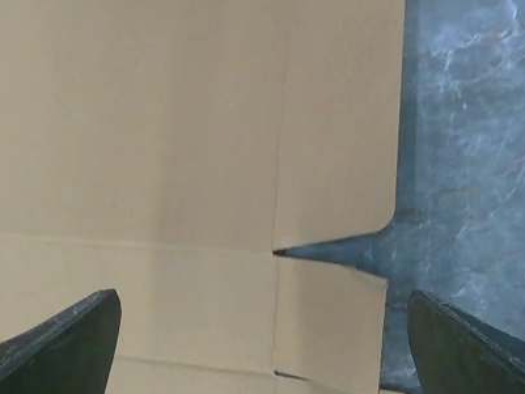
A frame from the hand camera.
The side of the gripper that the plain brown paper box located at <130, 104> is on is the left.
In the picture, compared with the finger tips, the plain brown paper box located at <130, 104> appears higher.
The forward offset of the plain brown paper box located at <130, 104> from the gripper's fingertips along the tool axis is 15.7 cm.
